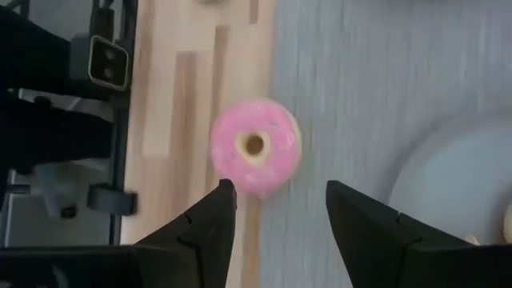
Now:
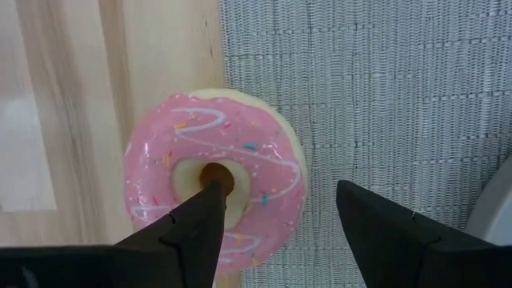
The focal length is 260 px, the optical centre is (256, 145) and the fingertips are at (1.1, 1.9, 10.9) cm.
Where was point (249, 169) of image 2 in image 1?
[270, 136]
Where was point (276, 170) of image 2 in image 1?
[283, 136]
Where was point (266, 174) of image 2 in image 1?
[278, 138]
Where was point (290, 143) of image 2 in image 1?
[292, 125]
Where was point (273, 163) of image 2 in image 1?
[282, 133]
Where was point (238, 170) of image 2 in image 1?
[265, 136]
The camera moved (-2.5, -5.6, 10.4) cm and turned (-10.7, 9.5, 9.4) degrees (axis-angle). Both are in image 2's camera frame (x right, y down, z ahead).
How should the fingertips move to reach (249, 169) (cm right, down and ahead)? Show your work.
Match in image 1: (270, 136)
Lens distortion: small
With the camera's turn undone = (270, 136) rotated by (10.7, -9.5, -9.4) degrees = (221, 88)
Disparity in y = 88 - 169 = -81 px
Pixels from centre = 88 - 145 = -57 px
Depth = (focal length * move down - pixels from centre * move ahead) / disparity = (260 * (-5.6) - (-57) * 10.4) / (-81) = (-1456 - (-592.8)) / (-81) = -863.2 / (-81) = 10.7 cm
Right of the camera = (x - centre x) * depth / focal length = (249 - 256) * 10.7 / 260 = -0.3 cm
Down from the camera = (y - centre y) * depth / focal length = (169 - 145) * 10.7 / 260 = 1.0 cm
Offset = (right, down, depth) - fingertips = (-0.3, 1.0, 10.7) - (1.1, 1.9, 10.9) = (-1.4, -0.9, -0.2) cm
Between the fingers? yes
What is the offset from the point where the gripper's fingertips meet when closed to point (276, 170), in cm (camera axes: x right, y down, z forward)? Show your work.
Match in image 1: (283, 136)
Lens distortion: small
With the camera's turn undone = (283, 136) rotated by (10.7, -9.5, -9.4) degrees = (234, 86)
Disparity in y = 86 - 170 = -84 px
Pixels from centre = 86 - 145 = -59 px
Depth = (focal length * move down - pixels from centre * move ahead) / disparity = (260 * (-5.6) - (-59) * 10.4) / (-84) = (-1456 - (-613.6)) / (-84) = -842.4 / (-84) = 10.0 cm
Right of the camera = (x - centre x) * depth / focal length = (276 - 256) * 10.0 / 260 = 0.8 cm
Down from the camera = (y - centre y) * depth / focal length = (170 - 145) * 10.0 / 260 = 1.0 cm
Offset = (right, down, depth) - fingertips = (0.8, 1.0, 10.0) - (1.1, 1.9, 10.9) = (-0.3, -0.9, -0.9) cm
Between the fingers? maybe
